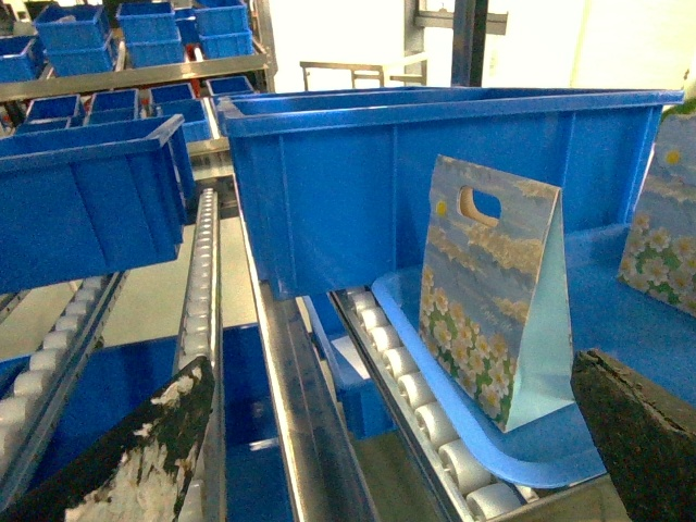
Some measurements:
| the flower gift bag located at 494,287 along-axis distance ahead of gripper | 14.4 cm |
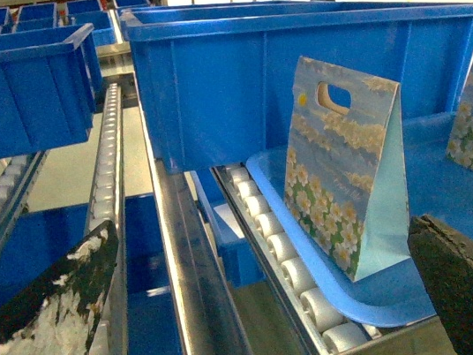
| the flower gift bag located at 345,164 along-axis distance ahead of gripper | 14.4 cm |
